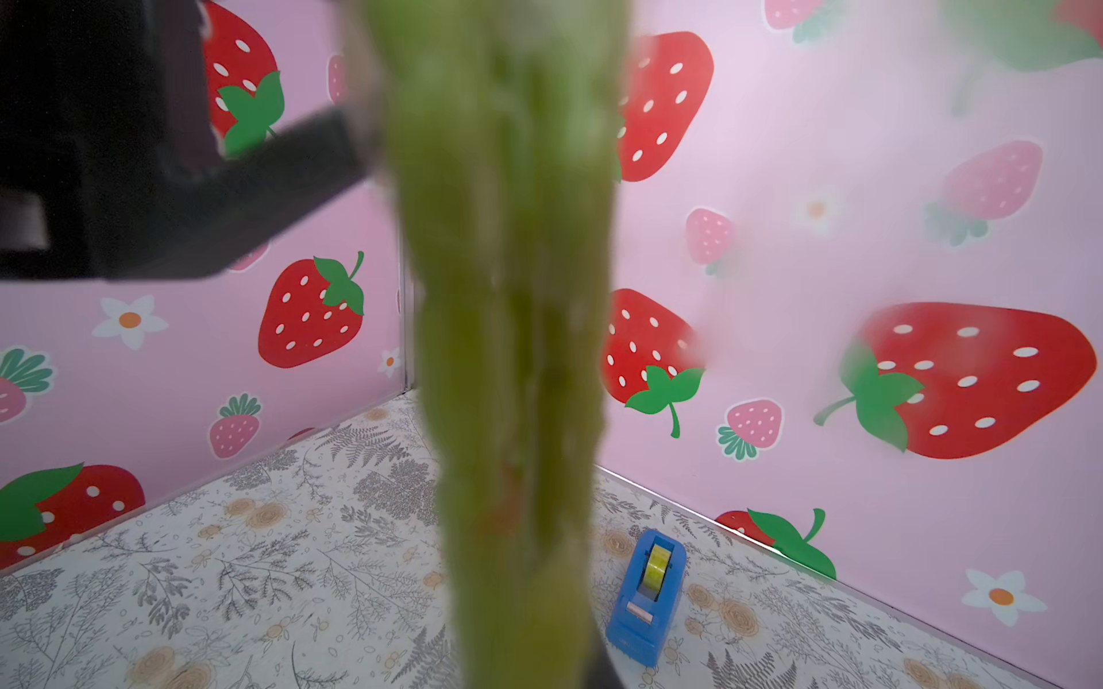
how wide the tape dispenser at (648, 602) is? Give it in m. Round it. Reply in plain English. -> The true width of the tape dispenser at (648, 602) is 0.06 m.
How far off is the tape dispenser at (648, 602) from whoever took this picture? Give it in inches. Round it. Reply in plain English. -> From the viewpoint of this photo, the tape dispenser at (648, 602) is 16 in away.
